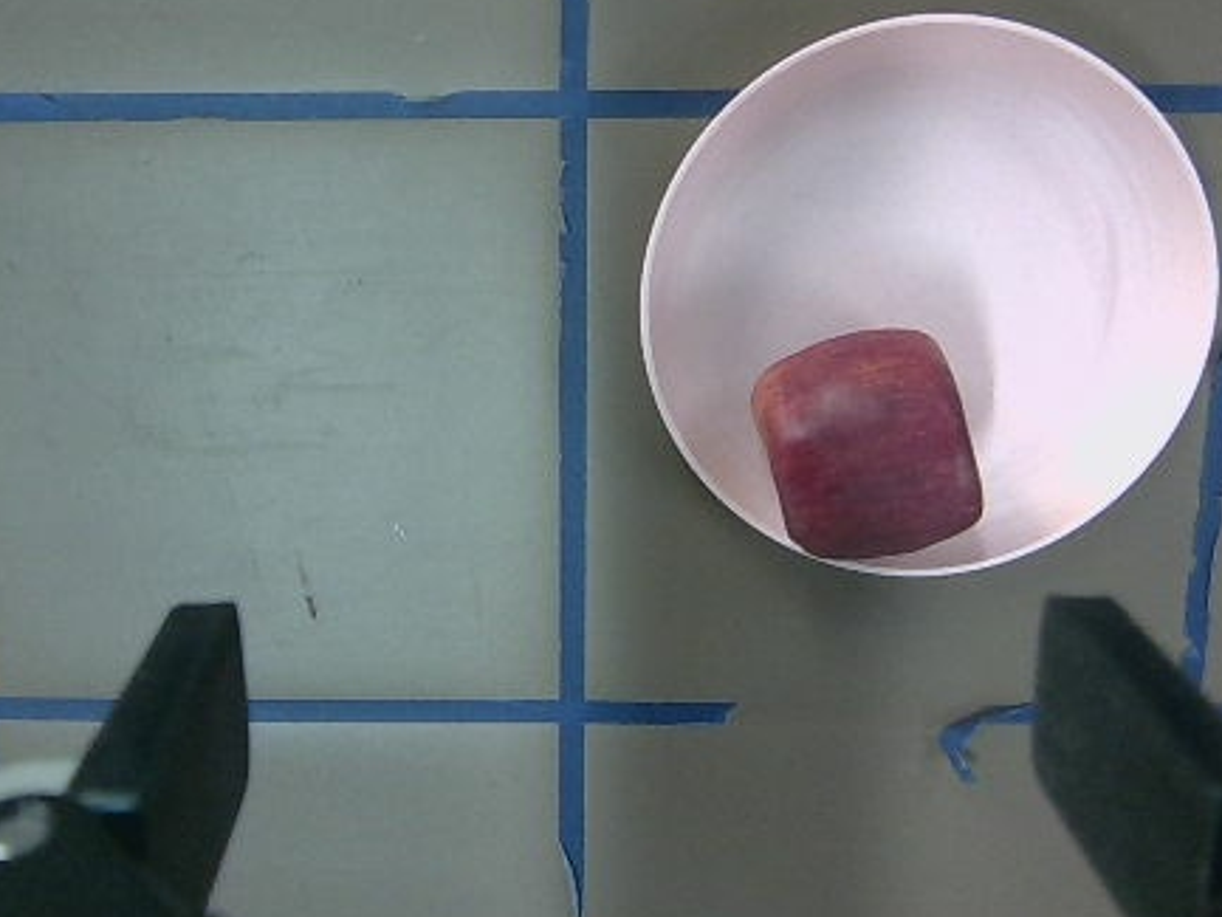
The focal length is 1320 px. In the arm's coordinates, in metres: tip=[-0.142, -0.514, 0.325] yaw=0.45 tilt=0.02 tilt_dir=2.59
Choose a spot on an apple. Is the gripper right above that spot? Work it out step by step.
Apple: at (862, 416)
Going straight down, the gripper lands at: (603, 249)
Offset right in the picture: about 0.079 m
Offset up in the picture: about -0.043 m
Picture right, in the arm's axes = (cos(yaw), sin(yaw)) = (cos(0.45), sin(0.45)) = (0.900, 0.435)
Picture up, in the arm's axes = (-sin(yaw), cos(yaw)) = (-0.435, 0.900)
Move = offset right * picture right + offset up * picture up = 0.079 * (0.900, 0.435) + (-0.043) * (-0.435, 0.900) = (0.090, -0.004) m
Target = tip + move = (-0.142, -0.514) + (0.090, -0.004) = (-0.052, -0.518) m
Length of the move = sqrt(0.090^2 + (-0.004)^2) = 0.090 m
Lined up (within 0.02 m)? 0.090 >= 0.02, so no
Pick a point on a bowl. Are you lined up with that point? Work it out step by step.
Bowl: at (949, 176)
Going straight down, the gripper lands at: (603, 249)
Offset right in the picture: about 0.122 m
Offset up in the picture: about 0.025 m
Picture right, in the arm's axes = (cos(yaw), sin(yaw)) = (cos(0.45), sin(0.45)) = (0.900, 0.435)
Picture up, in the arm's axes = (-sin(yaw), cos(yaw)) = (-0.435, 0.900)
Move = offset right * picture right + offset up * picture up = 0.122 * (0.900, 0.435) + 0.025 * (-0.435, 0.900) = (0.099, 0.076) m
Target = tip + move = (-0.142, -0.514) + (0.099, 0.076) = (-0.043, -0.438) m
Length of the move = sqrt(0.099^2 + 0.076^2) = 0.125 m
Lined up (within 0.02 m)? 0.125 >= 0.02, so no
